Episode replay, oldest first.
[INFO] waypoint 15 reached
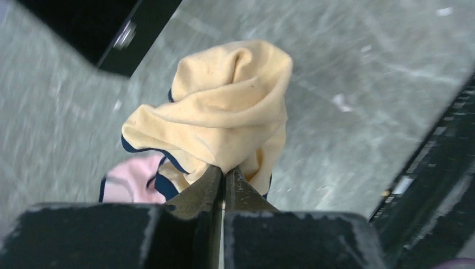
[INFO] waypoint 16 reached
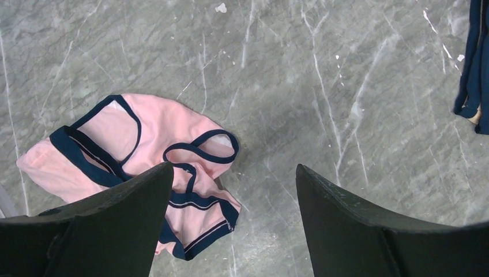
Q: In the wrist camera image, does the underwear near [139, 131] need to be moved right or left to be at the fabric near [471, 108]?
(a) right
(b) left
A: a
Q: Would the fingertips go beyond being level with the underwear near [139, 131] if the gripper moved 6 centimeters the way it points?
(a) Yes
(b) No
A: b
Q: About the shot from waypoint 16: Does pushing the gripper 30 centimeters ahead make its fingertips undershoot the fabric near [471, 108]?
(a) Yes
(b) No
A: b
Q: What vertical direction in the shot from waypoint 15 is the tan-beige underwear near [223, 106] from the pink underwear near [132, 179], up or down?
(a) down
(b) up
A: b
